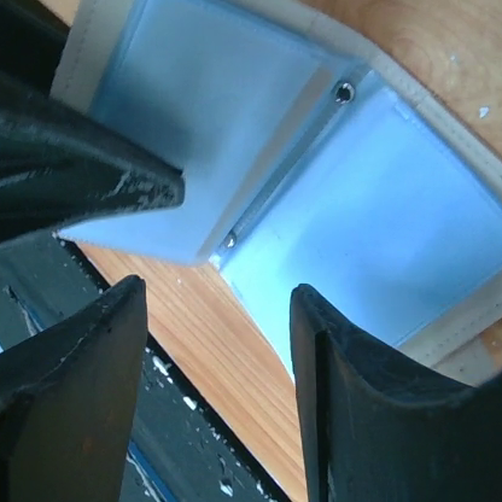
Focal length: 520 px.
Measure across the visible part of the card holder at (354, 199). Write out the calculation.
Physical size ≈ 10.1 cm
Edges: (233, 288), (373, 45)
Apparent size = √((373 − 233)² + (288 − 45)²) = 280 px
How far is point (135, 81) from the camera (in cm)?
13.8
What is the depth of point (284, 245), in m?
0.183
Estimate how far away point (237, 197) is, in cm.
17.6
